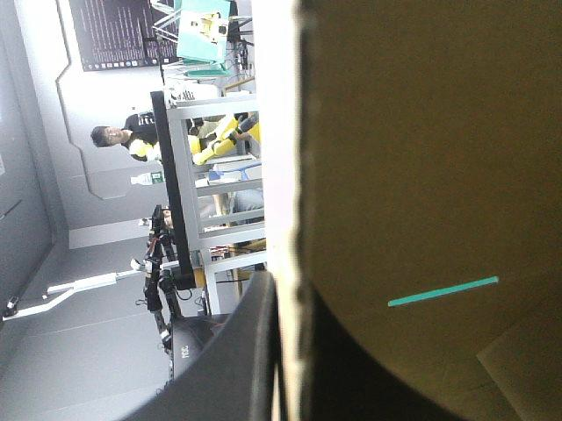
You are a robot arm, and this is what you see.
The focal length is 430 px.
<question>Has the spot at pixel (87, 200) got more than 40 ft of space between it and the camera? True or false?</question>
<answer>false</answer>
<question>Has the spot at pixel (229, 206) got more than 30 ft of space between it and the camera? True or false?</question>
<answer>false</answer>
<question>Has the spot at pixel (133, 317) got more than 5.4 ft of space between it and the camera? True or false?</question>
<answer>true</answer>
<question>Has the spot at pixel (232, 170) got more than 40 ft of space between it and the camera? True or false?</question>
<answer>false</answer>
<question>Has the spot at pixel (85, 171) got more than 33 ft of space between it and the camera? True or false?</question>
<answer>false</answer>
<question>Has the spot at pixel (29, 382) got more than 20 ft of space between it and the camera? True or false?</question>
<answer>false</answer>
<question>How far is the spot at pixel (101, 314) from where the picture was taken? Reply in plain English.</question>
<answer>It's 12.9 ft away.</answer>
